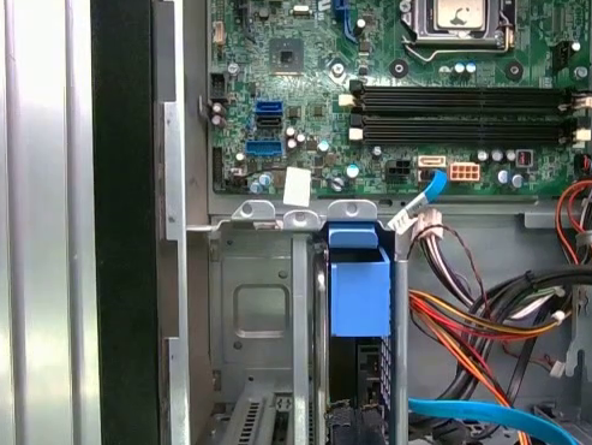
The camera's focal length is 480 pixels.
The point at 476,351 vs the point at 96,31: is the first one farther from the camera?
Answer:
Yes.
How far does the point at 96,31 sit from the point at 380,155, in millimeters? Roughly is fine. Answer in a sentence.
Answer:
Taking depth into account, the point at 380,155 and the point at 96,31 are 194 mm apart.
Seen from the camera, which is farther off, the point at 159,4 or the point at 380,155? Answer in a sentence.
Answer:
For the point at 159,4 versus the point at 380,155, the deeper object is the point at 380,155.
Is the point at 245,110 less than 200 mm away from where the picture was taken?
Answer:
No.
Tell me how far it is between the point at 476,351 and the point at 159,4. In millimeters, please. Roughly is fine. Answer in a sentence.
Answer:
Measured in 3D, the distance from the point at 476,351 to the point at 159,4 is 224 mm.
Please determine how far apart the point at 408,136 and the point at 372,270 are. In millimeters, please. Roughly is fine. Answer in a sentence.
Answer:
distance from the point at 408,136 to the point at 372,270 is roughly 159 mm
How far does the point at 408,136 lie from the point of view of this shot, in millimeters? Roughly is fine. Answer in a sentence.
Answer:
The point at 408,136 lies at roughly 303 mm from the camera.
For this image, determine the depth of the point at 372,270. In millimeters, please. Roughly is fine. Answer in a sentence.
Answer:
Along the camera's viewing axis, the point at 372,270 is 168 mm out.
